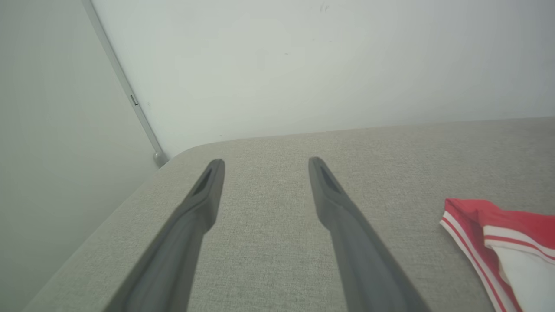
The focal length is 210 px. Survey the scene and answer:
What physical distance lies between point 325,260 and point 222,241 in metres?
0.122

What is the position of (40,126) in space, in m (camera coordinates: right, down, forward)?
(-0.593, -0.054, 0.498)

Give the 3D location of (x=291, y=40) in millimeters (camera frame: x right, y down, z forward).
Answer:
(38, -295, 578)

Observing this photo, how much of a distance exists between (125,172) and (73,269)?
53.1 centimetres

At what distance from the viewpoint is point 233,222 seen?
27.7 centimetres

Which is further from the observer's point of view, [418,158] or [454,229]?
[418,158]

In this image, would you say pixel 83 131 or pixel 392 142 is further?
pixel 83 131

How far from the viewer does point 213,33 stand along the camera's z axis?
1.994ft

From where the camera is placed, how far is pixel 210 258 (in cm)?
23.8

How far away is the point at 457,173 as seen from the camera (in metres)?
0.279

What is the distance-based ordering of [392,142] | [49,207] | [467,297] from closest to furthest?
[467,297], [392,142], [49,207]

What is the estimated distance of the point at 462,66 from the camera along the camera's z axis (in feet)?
1.728

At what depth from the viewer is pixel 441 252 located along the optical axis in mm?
196

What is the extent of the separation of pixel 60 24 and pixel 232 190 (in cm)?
68.6

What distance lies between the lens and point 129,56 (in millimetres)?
693

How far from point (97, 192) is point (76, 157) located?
4.84 inches

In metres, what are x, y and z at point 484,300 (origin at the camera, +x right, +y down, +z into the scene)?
(0.166, 0.123, 0.158)

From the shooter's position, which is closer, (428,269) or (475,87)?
(428,269)

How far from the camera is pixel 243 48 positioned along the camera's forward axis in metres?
0.612

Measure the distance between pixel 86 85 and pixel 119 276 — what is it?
626mm

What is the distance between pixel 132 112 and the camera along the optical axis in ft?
2.490

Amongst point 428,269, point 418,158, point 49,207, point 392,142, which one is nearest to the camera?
point 428,269

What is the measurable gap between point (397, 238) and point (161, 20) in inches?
30.48
